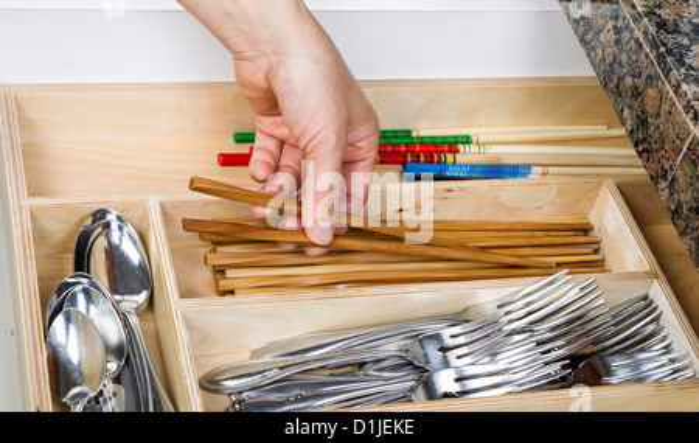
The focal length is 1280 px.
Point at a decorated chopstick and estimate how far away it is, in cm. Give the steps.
Pixel: (485, 154)
Endpoints: (218, 157), (637, 157)
Span in the image = 637 - 218 = 419 px
Actual span ~ 25.5 cm
Depth = focal length * actual span / span in the image = 1280 * 25.5 / 419 = 77.9 cm
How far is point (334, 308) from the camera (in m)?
0.678
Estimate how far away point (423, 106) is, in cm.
79.4
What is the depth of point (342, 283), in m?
0.695
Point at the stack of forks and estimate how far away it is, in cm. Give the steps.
Pixel: (466, 355)
Endpoints: (201, 383), (662, 331)
Span in the image = sqrt((662 - 201)**2 + (383 - 331)**2) = 464 px
Actual span ~ 24.3 cm
Depth = focal length * actual span / span in the image = 1280 * 24.3 / 464 = 67.0 cm
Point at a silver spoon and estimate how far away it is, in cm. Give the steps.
Pixel: (128, 294)
Endpoints: (106, 219), (159, 409)
Span in the image = sqrt((159 - 106)**2 + (409 - 219)**2) = 197 px
Actual span ~ 10.4 cm
Depth = focal length * actual span / span in the image = 1280 * 10.4 / 197 = 67.6 cm
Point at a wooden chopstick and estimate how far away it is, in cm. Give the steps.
Pixel: (390, 277)
Endpoints: (216, 283), (605, 271)
Span in the image = sqrt((605 - 216)**2 + (283 - 271)**2) = 389 px
Actual span ~ 21.2 cm
Depth = focal length * actual span / span in the image = 1280 * 21.2 / 389 = 69.8 cm
